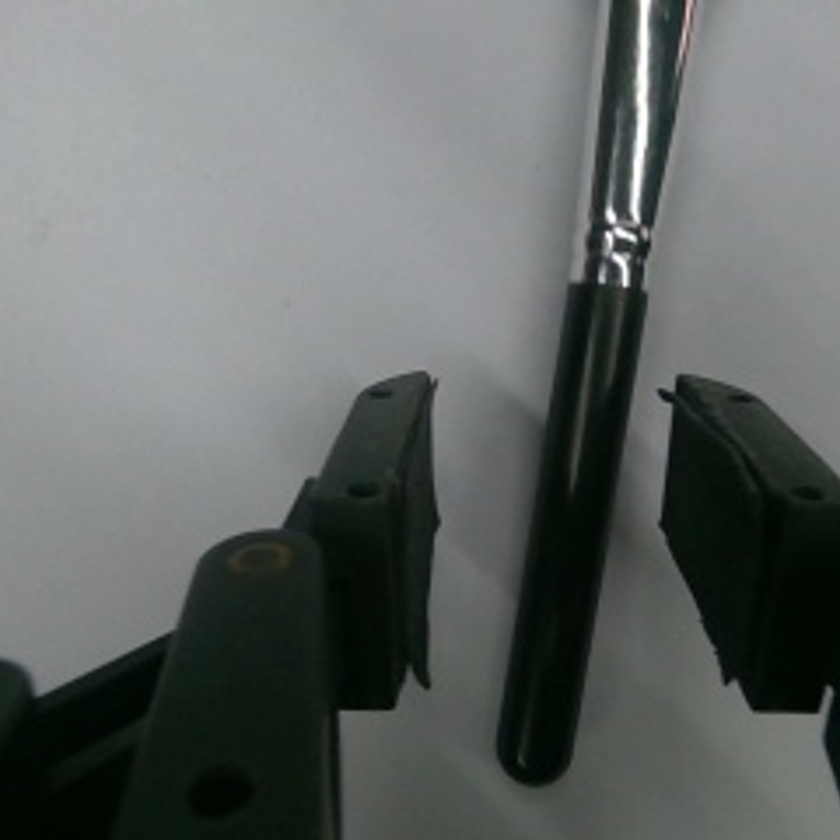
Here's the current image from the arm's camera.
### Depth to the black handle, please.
The distance between the lens and the black handle is 109 mm.

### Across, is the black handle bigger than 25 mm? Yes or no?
No.

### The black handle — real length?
At full length, the black handle measures close to 72 mm.

